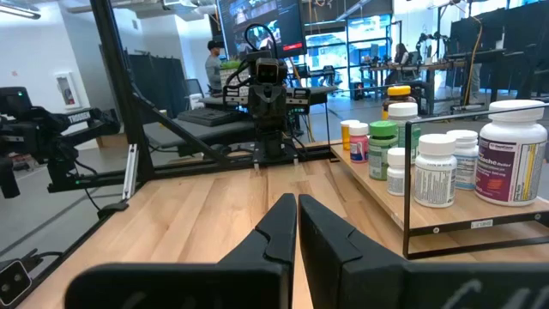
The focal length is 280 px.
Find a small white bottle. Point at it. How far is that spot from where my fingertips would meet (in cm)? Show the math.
Where the fingertips would meet: pixel (299, 203), depth: about 10.9 cm
Small white bottle: pixel (466, 154), depth: about 39.9 cm
Forward = object depth - fingertip depth = 39.9 - 10.9 = 29.0 cm
Right of the fingertips: about 27.0 cm
Down from the fingertips: about -2.2 cm
Total distance = sqrt(forward^2 + right^2 + down^2) = sqrt(29.0^2 + 27.0^2 + (-2.2)^2) = 39.7 cm
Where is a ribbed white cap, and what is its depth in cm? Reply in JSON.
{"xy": [437, 144], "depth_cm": 35.8}
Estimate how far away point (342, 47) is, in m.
4.753
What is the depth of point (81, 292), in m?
0.036
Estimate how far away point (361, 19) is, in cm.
465.1
